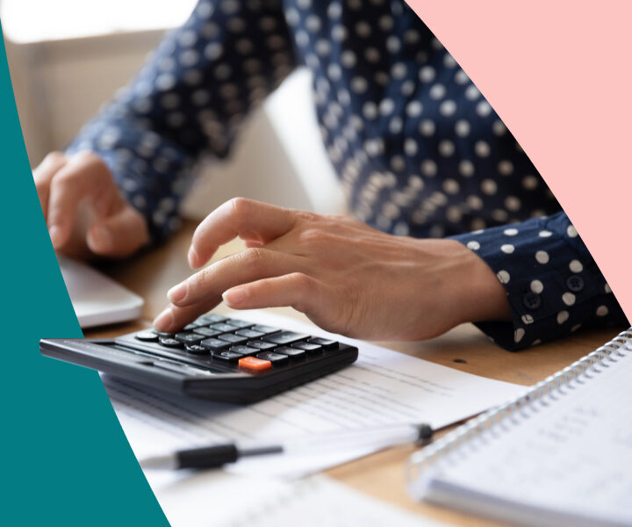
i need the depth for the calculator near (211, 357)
Approximately 54.0 centimeters
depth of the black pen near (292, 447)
Approximately 45.4 centimeters
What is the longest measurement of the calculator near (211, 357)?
Approximately 17.0 centimeters
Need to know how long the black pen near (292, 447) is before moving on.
Approximately 13.7 centimeters
